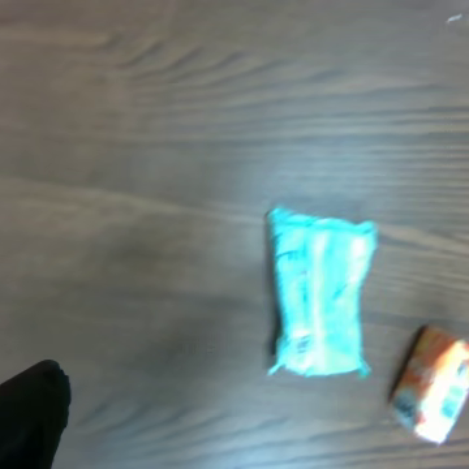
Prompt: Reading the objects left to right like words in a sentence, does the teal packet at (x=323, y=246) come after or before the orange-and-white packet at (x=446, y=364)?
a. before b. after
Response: a

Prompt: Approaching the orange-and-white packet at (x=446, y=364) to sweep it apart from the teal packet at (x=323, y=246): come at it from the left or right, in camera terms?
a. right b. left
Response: b

